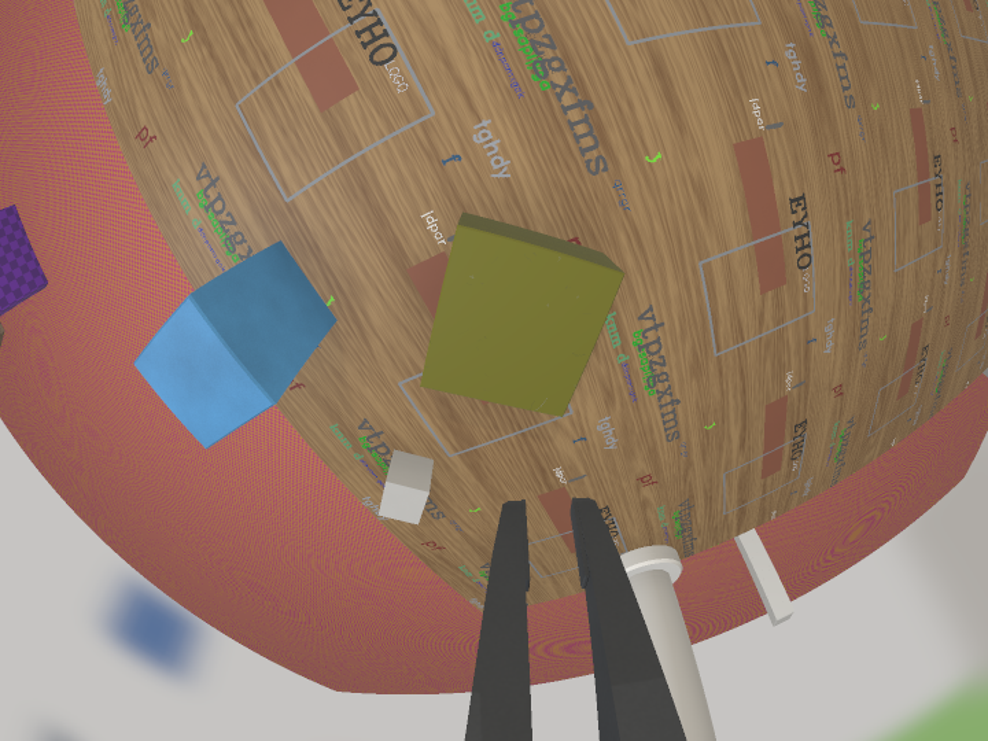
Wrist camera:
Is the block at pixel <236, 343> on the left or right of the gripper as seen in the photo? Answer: Left, no doubt.
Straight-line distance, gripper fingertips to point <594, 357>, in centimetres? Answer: Around 16.2 cm, I'd say.
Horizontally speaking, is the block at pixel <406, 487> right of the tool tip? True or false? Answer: false
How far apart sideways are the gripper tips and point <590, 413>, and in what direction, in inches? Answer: 2.0 in right.
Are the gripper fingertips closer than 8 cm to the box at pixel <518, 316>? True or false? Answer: false
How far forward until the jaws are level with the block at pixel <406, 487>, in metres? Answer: Estimated 0.113 m.
